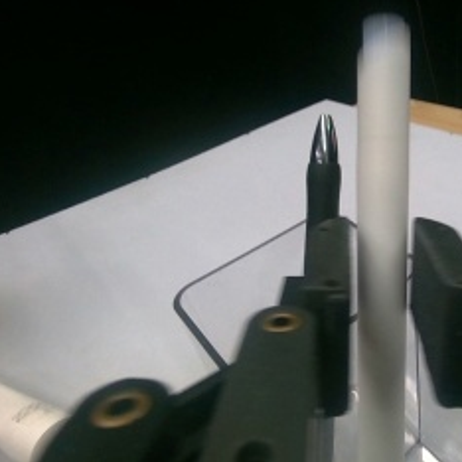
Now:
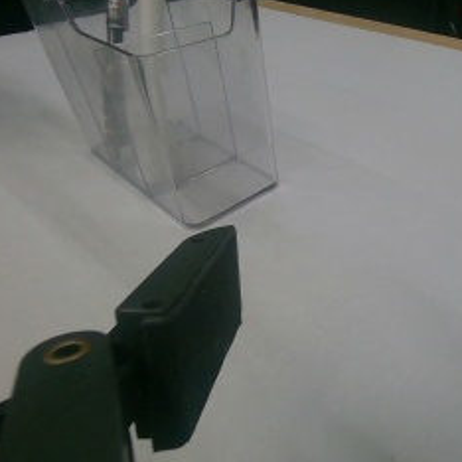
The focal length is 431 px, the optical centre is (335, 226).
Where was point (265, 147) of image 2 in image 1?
out of view
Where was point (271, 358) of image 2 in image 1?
out of view
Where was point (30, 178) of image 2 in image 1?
out of view
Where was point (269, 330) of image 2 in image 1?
out of view
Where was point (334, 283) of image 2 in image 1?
out of view
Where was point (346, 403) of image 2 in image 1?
out of view
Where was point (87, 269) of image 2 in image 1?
out of view
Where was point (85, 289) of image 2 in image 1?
out of view
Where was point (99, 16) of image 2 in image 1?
hidden
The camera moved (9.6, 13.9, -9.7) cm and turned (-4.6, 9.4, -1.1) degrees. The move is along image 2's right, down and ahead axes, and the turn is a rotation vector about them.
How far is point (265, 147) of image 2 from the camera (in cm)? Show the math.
Same point in image 1: out of view, so can't triangulate
Estimated depth ≈ 22.5 cm
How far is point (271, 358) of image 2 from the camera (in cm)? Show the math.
Same point in image 1: out of view, so can't triangulate
Estimated depth ≈ 15.8 cm
